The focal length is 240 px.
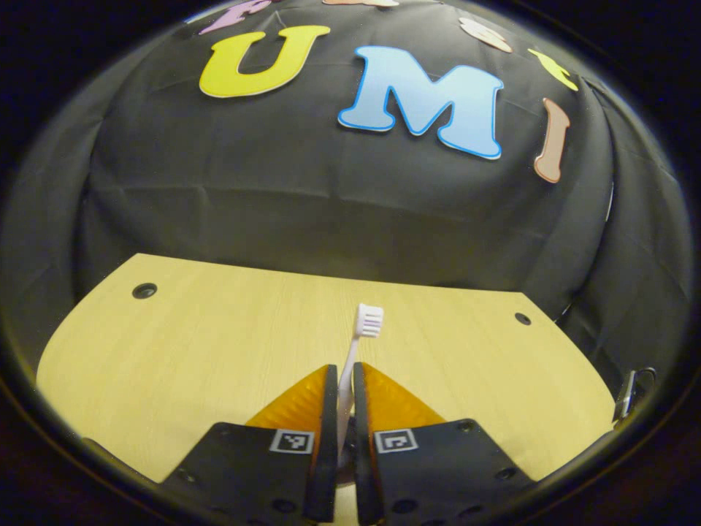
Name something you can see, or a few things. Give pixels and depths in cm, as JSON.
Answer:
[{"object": "wooden desktop", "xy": [186, 351], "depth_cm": 25.4}, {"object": "white toothbrush", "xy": [363, 332], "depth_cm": 14.4}]

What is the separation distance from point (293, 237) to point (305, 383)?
0.454 meters

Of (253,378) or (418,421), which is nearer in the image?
(418,421)

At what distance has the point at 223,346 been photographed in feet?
0.940

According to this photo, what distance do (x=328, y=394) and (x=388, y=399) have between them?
30 mm

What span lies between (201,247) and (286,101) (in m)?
0.459

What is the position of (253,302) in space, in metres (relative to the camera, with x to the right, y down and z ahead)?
(-0.179, 0.084, 0.401)

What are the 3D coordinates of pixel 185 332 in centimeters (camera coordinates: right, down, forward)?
(-25.9, 12.3, 28.6)

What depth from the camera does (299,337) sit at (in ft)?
1.135

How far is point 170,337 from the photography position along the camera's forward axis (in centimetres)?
26.4

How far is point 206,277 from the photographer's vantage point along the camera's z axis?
0.442 m

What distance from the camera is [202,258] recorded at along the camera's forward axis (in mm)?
535

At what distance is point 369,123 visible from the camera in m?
0.420

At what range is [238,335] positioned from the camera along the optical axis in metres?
0.316

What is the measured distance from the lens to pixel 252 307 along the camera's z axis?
38.9 cm

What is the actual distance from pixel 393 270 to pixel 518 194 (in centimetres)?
43.7

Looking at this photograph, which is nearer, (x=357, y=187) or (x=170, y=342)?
(x=170, y=342)

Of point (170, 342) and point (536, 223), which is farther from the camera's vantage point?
point (536, 223)
